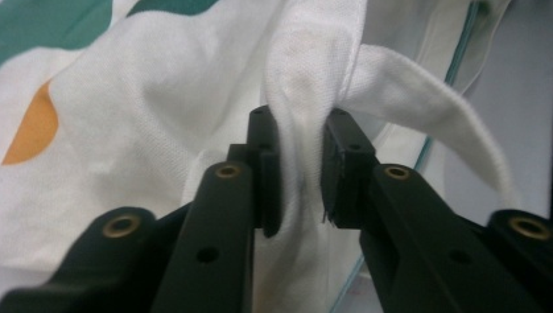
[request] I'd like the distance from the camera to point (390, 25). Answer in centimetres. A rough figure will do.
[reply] 21
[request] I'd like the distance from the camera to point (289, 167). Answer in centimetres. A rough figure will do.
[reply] 9
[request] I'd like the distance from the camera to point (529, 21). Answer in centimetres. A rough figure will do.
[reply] 21
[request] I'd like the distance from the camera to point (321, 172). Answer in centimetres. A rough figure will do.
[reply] 10
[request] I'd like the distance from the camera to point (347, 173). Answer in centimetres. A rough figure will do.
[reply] 8
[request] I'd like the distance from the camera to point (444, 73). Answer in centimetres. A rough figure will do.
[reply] 20
